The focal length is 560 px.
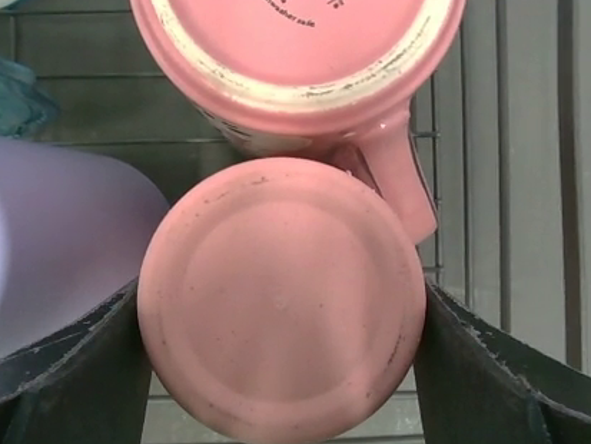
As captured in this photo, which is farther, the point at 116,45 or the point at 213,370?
the point at 116,45

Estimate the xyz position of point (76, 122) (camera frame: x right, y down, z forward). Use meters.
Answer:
(-0.105, -0.048, 0.270)

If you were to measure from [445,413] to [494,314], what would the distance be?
176 millimetres

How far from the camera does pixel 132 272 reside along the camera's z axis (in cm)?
19.4

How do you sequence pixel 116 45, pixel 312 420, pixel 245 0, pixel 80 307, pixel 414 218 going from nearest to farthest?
pixel 312 420 < pixel 245 0 < pixel 80 307 < pixel 414 218 < pixel 116 45

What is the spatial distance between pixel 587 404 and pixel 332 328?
0.05 metres

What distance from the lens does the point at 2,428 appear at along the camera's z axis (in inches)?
2.59

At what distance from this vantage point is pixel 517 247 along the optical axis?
0.27 meters

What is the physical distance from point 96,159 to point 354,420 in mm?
142

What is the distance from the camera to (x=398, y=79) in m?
0.14

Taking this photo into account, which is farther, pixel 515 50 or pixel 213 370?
pixel 515 50

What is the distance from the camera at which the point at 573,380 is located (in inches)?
3.30

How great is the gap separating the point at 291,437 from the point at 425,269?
17.2 centimetres

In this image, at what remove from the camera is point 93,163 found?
19.8 cm

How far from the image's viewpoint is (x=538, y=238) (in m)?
0.27

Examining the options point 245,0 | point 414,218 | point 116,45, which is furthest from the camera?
point 116,45

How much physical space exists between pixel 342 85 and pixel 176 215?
0.05 metres

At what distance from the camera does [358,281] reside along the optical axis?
0.12 m

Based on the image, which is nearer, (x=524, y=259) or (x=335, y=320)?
(x=335, y=320)

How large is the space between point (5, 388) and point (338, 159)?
107 millimetres

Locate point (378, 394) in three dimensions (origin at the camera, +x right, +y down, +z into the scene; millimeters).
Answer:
(17, 35, 115)

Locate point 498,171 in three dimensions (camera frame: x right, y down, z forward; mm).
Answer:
(100, -25, 274)

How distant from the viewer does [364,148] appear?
6.12 inches
